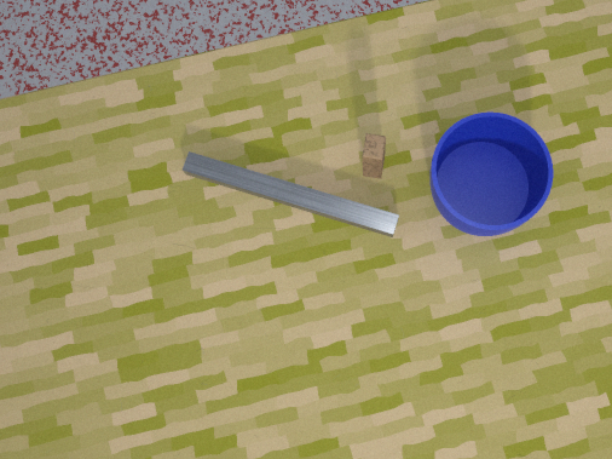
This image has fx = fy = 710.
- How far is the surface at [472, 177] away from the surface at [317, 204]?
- 4.4 in.
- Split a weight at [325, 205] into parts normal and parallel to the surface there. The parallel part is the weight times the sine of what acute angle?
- 1°.
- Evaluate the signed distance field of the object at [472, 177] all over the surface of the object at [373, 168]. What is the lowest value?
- 1.3 in.
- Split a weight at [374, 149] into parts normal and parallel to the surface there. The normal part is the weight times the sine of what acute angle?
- 90°.
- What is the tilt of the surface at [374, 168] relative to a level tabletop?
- 90°.
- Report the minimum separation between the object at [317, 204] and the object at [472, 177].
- 1.0 in.
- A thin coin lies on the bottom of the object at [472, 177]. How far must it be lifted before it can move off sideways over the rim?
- 1.7 in.
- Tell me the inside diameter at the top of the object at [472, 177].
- 2.9 in.
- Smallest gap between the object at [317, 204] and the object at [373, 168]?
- 0.9 in.
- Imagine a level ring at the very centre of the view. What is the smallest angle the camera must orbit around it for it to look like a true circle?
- 12°.
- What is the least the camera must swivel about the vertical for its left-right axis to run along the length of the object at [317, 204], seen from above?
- 18°.
